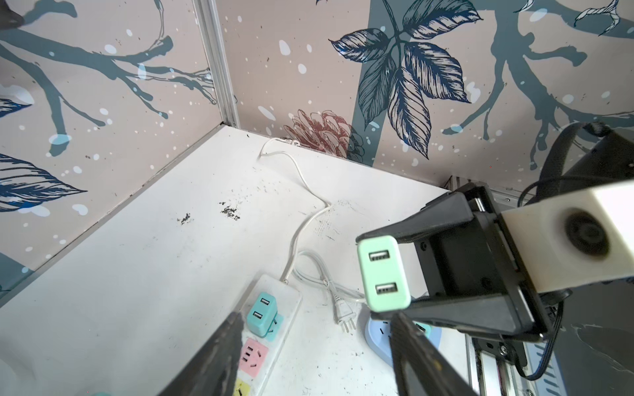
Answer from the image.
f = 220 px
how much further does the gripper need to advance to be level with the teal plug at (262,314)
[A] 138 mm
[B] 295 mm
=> A
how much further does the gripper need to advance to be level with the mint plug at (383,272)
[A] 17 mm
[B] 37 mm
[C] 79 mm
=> B
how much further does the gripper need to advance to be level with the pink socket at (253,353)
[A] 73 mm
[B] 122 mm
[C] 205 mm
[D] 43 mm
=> B
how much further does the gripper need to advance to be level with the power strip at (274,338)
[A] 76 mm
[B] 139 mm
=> B
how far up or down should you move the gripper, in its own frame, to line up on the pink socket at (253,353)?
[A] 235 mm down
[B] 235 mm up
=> A
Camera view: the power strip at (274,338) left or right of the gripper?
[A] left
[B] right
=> A
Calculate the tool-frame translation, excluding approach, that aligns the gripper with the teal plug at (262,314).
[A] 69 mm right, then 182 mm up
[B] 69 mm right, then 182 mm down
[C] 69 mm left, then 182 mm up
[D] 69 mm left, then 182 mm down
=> D
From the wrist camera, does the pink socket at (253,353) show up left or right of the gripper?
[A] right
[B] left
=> B
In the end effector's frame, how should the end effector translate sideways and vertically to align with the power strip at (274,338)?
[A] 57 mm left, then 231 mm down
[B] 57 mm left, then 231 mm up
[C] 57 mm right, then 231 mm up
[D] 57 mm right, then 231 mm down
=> A
